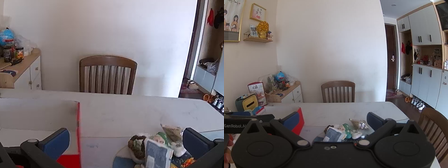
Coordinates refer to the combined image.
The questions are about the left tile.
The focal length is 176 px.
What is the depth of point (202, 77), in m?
3.044
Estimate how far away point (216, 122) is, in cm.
67.2
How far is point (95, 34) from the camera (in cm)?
130.3
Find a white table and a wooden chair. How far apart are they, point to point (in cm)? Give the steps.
White table: at (128, 109), depth ≈ 69.4 cm
Wooden chair: at (107, 74), depth ≈ 139.3 cm
Offset across the image ≈ 24.3 cm
Depth offset = 139.3 − 69.4 = 69.9 cm
Distance = √(offset across the image² + depth offset²) = √(24.3² + 69.9²) = 74.0 cm
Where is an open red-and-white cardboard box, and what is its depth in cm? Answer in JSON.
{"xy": [34, 118], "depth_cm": 47.3}
